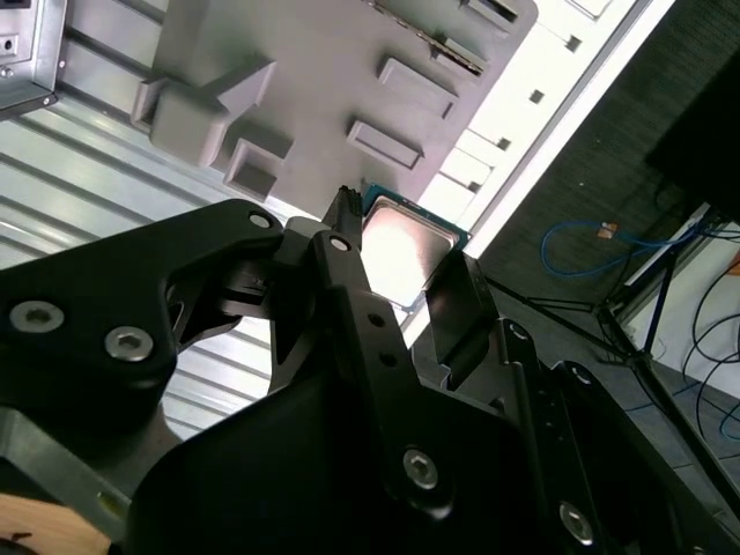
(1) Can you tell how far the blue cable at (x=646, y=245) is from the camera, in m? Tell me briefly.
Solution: About 1.294m from the camera.
